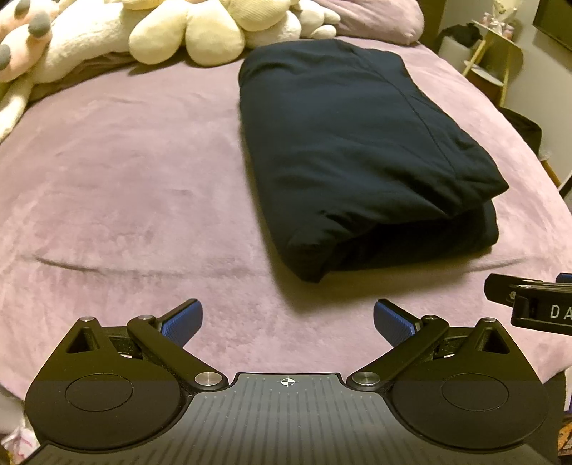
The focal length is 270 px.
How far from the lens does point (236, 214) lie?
0.286 metres

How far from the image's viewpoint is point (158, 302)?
231 mm

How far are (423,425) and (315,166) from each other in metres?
0.186

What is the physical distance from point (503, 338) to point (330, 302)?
17.7 centimetres

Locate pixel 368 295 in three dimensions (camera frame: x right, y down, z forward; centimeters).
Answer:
(7.6, 5.4, 24.2)

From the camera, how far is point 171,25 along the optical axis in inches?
18.49

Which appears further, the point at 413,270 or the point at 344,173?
the point at 413,270

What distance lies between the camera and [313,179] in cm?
19.7

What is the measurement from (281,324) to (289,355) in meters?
0.028

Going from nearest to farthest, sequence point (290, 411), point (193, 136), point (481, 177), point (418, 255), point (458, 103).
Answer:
point (290, 411)
point (481, 177)
point (418, 255)
point (193, 136)
point (458, 103)

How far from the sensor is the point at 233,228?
27.5cm

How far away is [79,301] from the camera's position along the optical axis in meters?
0.221

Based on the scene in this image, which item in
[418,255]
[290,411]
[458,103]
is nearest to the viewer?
[290,411]

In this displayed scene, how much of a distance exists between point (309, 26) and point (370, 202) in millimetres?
768

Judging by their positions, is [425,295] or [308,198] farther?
[425,295]

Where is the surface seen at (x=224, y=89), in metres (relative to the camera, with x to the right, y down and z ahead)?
(-0.125, -0.292, 0.458)

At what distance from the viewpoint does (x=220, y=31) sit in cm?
49.0

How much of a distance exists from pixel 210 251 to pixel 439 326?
222 mm

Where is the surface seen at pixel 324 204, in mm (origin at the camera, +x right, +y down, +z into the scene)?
(25, -24, 183)

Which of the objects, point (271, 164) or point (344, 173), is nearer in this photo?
point (344, 173)

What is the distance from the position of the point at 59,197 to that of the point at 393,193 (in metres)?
0.443

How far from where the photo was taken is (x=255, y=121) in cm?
27.0

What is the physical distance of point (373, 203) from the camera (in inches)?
7.05
